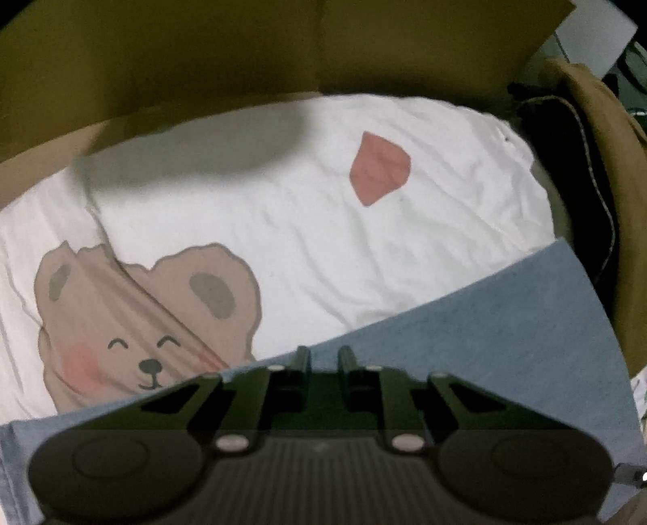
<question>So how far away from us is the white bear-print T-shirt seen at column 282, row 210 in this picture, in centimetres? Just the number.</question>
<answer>21.4</answer>
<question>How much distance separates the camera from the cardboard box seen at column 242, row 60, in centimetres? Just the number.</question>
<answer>23.9</answer>
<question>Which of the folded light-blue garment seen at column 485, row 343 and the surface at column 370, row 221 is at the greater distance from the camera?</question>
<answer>surface at column 370, row 221</answer>
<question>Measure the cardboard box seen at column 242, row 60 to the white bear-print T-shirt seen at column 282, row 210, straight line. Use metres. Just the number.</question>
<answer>0.186</answer>
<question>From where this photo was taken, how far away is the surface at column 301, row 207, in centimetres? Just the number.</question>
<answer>21.6</answer>
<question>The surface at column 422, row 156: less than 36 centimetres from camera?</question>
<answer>Yep</answer>
